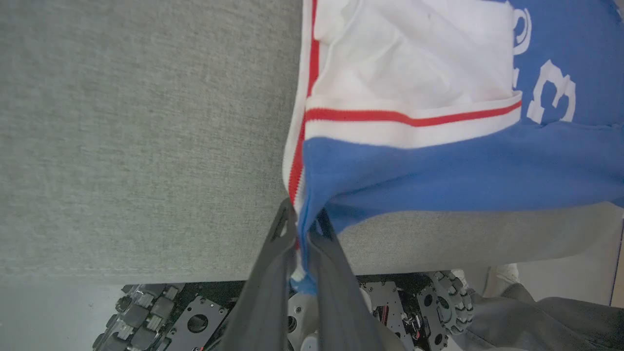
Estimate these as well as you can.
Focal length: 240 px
how far away is the spot at x=123, y=64 from the camera in this shot
Use a full sentence.
In camera coordinates, the spot at x=123, y=64 has a depth of 9.6 centimeters.
how far away is the spot at x=224, y=141 from the camera in this shot
Use a full sentence.
In camera coordinates, the spot at x=224, y=141 has a depth of 11.7 centimeters.
how far away is the spot at x=123, y=103 from the camera in this shot
Use a full sentence.
In camera coordinates, the spot at x=123, y=103 has a depth of 9.8 centimeters.
how far away is the spot at x=215, y=77 from the camera in this shot
Use a full sentence.
In camera coordinates, the spot at x=215, y=77 has a depth of 10.8 centimeters.
how far away is the spot at x=152, y=199 from the camera in this shot
Use a full sentence.
In camera coordinates, the spot at x=152, y=199 has a depth of 11.8 centimeters.
how far away is the spot at x=87, y=211 from the camera in this shot
Use a full sentence.
In camera coordinates, the spot at x=87, y=211 has a depth of 10.9 centimeters.
